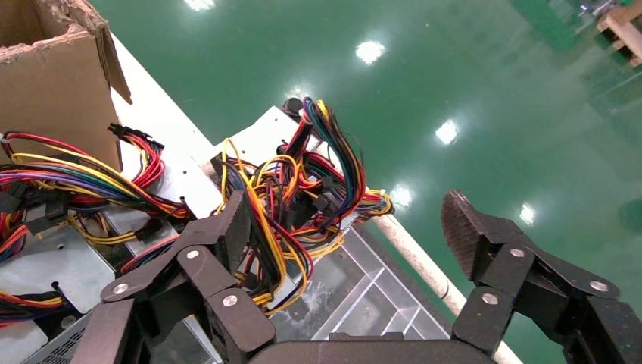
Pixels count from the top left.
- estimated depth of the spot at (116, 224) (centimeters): 25
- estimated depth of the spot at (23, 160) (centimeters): 23
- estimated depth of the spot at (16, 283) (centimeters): 22
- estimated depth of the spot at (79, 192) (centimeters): 23
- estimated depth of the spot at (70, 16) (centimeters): 28
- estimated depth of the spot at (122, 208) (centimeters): 26
